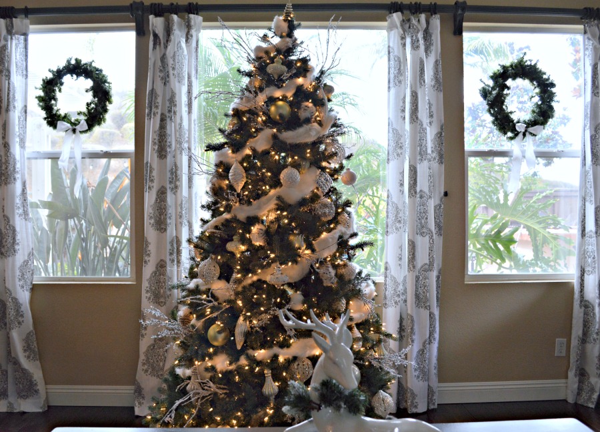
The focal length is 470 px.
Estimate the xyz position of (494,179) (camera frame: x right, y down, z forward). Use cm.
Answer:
(133, -25, 321)

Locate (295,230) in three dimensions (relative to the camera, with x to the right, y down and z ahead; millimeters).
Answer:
(-18, 58, 1948)

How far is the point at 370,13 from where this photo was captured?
3072 mm

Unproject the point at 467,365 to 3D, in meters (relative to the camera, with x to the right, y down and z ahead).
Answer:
(1.12, 0.99, 3.11)

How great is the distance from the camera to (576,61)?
128 inches

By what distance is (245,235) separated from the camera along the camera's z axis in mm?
1954

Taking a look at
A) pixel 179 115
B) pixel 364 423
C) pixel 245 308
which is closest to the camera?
pixel 364 423

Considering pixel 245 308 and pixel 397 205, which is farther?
pixel 397 205

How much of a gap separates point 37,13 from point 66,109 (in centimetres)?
60

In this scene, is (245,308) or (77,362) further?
(77,362)

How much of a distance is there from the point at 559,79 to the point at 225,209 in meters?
2.61

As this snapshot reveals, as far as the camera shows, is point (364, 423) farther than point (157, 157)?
No

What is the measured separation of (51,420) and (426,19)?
134 inches

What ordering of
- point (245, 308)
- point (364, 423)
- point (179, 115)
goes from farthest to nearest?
point (179, 115) > point (245, 308) > point (364, 423)

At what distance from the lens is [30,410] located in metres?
2.94

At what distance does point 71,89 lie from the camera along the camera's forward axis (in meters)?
3.11

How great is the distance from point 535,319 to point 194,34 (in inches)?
115

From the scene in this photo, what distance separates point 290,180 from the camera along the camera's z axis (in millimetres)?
1873

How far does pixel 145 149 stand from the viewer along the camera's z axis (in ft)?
9.87

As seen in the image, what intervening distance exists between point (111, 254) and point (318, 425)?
2.40 meters

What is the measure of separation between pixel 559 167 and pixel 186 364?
279cm

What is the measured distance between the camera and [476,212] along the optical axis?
320 cm

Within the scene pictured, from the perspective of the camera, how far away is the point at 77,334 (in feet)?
10.0
